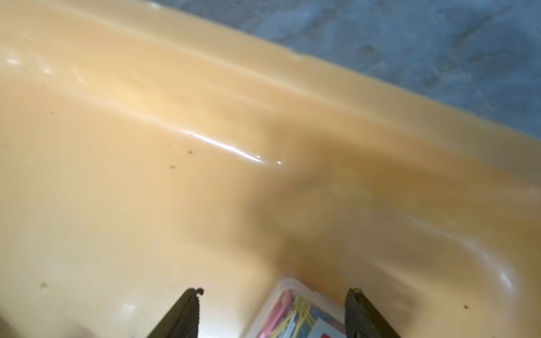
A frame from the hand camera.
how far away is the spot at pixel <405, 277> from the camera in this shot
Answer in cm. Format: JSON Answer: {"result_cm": 11.8}
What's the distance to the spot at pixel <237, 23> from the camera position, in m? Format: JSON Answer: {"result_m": 0.118}
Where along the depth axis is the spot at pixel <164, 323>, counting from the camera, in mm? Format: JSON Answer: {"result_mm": 75}
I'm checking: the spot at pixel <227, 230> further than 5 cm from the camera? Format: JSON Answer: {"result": true}
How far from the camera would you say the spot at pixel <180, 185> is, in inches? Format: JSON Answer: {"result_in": 4.8}
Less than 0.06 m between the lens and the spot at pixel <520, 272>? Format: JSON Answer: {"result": false}
